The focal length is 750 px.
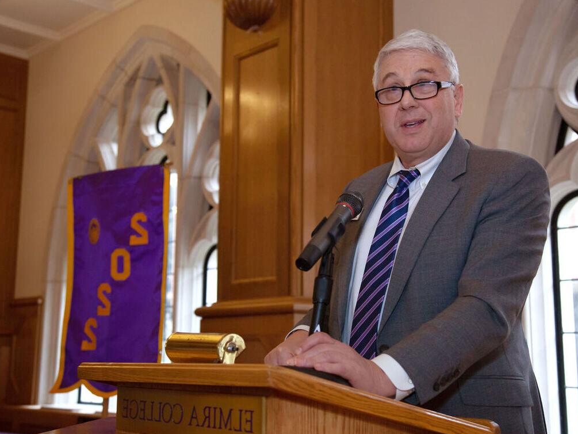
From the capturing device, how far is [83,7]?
245 inches

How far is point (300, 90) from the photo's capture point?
11.7 ft

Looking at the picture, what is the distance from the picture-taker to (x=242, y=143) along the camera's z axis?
389 centimetres

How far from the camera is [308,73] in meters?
3.60

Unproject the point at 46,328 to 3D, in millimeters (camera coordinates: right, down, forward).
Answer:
(-2072, 955, 6486)

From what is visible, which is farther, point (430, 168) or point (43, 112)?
point (43, 112)

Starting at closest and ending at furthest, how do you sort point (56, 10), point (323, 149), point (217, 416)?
point (217, 416), point (323, 149), point (56, 10)

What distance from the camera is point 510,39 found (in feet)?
11.1

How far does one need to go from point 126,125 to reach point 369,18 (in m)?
2.94

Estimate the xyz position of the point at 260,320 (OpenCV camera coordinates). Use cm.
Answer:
(-14, 49, 360)

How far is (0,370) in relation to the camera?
6.70m

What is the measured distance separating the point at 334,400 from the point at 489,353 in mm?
629

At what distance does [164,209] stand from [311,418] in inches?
153

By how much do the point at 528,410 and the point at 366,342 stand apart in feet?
1.21

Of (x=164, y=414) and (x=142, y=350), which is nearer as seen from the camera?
(x=164, y=414)

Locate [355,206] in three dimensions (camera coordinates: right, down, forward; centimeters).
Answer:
(13, -2, 150)

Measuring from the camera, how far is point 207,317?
3.88 metres

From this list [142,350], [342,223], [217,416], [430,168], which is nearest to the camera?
[217,416]

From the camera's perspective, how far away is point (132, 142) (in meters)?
6.25

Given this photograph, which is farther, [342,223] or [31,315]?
[31,315]

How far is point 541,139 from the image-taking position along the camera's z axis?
3.42 metres

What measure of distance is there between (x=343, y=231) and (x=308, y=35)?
237 cm

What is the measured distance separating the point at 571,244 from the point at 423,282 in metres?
2.01
